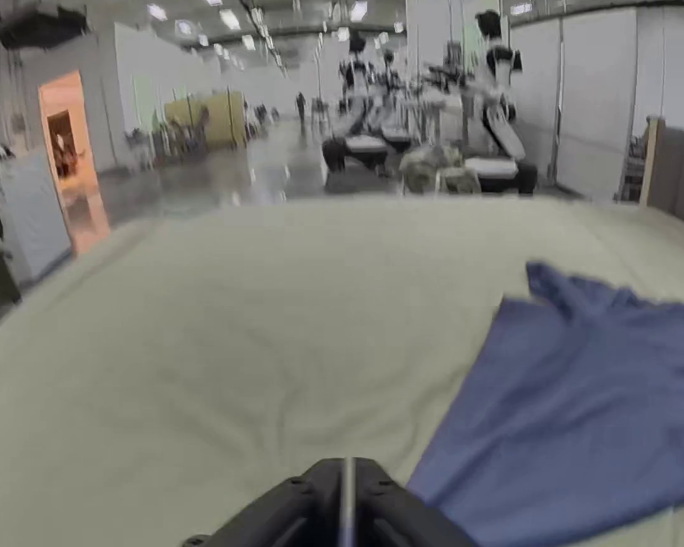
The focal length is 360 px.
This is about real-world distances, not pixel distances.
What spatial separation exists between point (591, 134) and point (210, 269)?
10.979ft

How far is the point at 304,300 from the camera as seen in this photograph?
525mm

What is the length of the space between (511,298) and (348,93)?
3.690m

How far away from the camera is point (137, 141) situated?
19.245 feet

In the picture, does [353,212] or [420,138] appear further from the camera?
[420,138]

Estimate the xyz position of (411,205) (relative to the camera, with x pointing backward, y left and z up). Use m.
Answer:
(-0.971, -0.192, 0.189)

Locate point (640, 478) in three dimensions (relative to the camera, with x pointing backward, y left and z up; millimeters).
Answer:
(-205, -267, -173)

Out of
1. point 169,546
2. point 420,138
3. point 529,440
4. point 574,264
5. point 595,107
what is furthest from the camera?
point 420,138

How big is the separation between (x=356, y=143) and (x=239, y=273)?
11.344 ft

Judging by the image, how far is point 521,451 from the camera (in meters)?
0.259

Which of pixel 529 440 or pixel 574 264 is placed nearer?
pixel 529 440

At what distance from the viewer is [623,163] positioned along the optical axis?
2209 mm

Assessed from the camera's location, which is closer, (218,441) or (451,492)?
(451,492)

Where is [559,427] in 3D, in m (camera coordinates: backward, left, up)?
(-0.272, -0.205, -0.140)

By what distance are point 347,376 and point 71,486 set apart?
30.9cm

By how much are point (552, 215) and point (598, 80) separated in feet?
8.512

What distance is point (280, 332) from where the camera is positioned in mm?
451

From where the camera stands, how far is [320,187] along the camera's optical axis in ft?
11.515

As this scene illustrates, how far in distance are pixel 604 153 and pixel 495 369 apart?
3145 mm

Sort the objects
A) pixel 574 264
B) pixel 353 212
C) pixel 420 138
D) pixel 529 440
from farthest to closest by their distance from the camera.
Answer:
pixel 420 138 > pixel 353 212 > pixel 574 264 > pixel 529 440

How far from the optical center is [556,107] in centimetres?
296.3

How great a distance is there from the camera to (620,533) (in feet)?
0.581

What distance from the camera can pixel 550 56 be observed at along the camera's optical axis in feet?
9.299
